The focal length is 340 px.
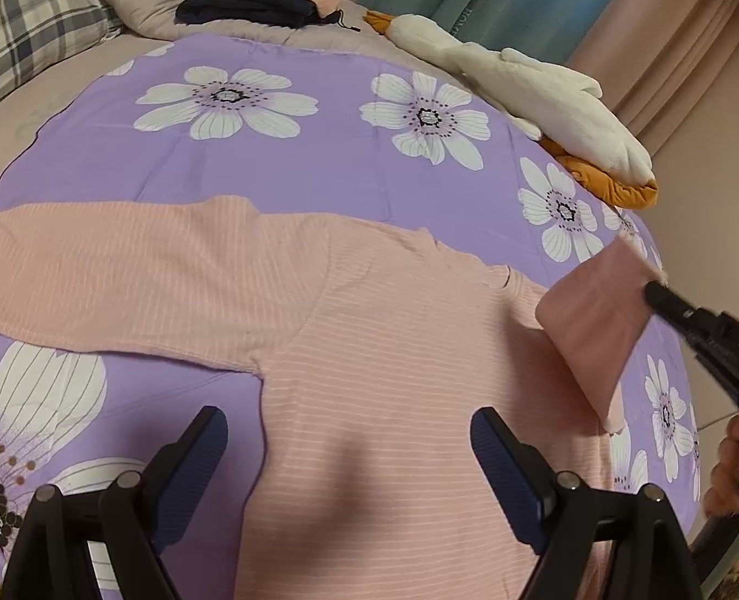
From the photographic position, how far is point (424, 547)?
168 millimetres

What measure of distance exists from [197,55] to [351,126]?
310 mm

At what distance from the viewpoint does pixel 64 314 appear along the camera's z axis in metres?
0.150

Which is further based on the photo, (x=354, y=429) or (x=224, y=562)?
(x=354, y=429)

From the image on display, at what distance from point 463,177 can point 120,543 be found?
52.0 centimetres

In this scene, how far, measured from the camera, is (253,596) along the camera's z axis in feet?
0.378

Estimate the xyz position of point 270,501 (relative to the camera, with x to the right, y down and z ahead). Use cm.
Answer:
(-5.3, 10.9, 15.3)

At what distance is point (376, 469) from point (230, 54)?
62.9cm

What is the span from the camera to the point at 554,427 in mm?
274

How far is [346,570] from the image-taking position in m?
0.144

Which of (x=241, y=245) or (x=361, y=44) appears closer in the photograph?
(x=241, y=245)

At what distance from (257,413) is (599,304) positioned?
260 millimetres

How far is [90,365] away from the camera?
14.8 cm

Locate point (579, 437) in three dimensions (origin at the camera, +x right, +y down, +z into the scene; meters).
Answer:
(0.224, 0.140, 0.280)

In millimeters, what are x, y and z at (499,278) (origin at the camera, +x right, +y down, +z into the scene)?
(146, -26, 356)

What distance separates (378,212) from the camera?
0.340 meters

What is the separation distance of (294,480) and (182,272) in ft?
0.510

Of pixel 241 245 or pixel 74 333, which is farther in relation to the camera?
pixel 241 245

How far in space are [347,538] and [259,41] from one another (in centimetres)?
70.8

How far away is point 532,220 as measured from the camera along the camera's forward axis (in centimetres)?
49.2

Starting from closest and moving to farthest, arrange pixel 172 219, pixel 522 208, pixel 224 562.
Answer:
pixel 224 562
pixel 172 219
pixel 522 208

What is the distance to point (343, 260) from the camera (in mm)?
272

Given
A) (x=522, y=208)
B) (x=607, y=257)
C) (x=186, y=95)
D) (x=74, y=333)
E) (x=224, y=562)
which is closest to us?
(x=224, y=562)
